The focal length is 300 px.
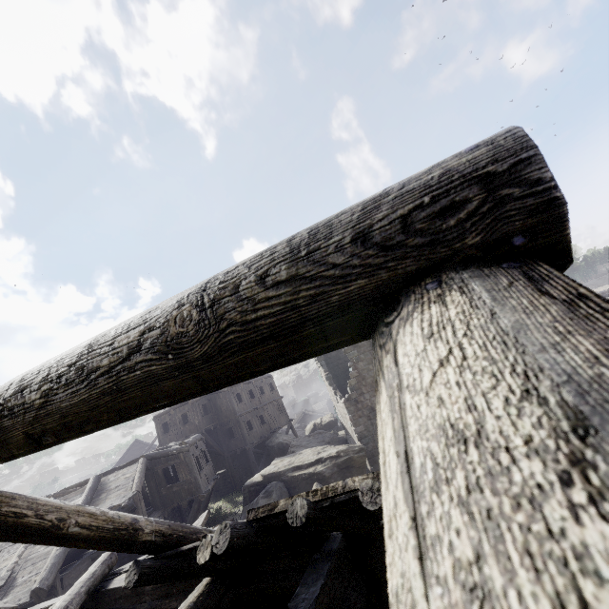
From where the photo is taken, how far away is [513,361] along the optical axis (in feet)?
1.39

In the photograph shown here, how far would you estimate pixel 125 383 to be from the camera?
1211 millimetres

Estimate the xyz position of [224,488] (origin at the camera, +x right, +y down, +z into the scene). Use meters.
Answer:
(-7.10, 16.27, 26.91)

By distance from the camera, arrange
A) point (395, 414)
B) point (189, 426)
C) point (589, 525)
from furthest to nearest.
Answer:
1. point (189, 426)
2. point (395, 414)
3. point (589, 525)

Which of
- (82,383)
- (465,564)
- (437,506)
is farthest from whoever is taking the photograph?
(82,383)

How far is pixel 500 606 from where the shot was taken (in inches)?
9.9

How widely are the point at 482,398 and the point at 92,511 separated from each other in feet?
17.2

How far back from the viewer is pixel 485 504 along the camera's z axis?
1.01 feet

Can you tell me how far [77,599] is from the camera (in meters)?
6.16

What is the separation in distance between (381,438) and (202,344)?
0.69 metres

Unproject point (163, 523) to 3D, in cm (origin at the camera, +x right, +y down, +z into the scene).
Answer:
(-214, 333, 462)

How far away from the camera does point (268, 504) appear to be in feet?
12.5

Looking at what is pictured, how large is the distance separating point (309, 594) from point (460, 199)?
5.00 metres

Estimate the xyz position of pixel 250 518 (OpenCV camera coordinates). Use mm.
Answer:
(-673, 2676, 3814)

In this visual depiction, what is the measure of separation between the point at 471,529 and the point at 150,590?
9.08 metres

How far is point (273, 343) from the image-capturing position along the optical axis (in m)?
0.99

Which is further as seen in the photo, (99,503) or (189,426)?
(189,426)

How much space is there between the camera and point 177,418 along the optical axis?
27.2 metres

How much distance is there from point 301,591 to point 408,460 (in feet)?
16.4

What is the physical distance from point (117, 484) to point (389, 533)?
20.3m

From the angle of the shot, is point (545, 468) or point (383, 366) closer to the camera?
point (545, 468)

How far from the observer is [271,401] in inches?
1331

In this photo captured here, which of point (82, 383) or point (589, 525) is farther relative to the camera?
point (82, 383)
